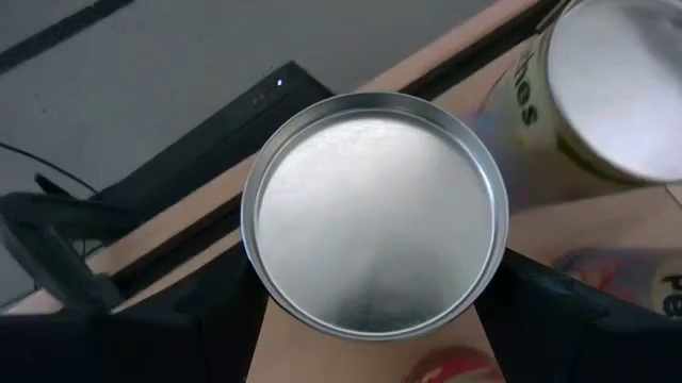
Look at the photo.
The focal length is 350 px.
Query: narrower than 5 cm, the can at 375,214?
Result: No.
